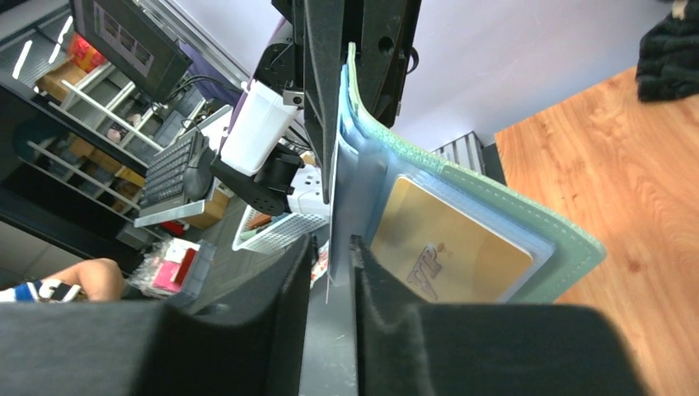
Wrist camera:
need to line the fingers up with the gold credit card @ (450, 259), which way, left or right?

right

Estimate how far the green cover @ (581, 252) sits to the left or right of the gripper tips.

right: 7.9 centimeters

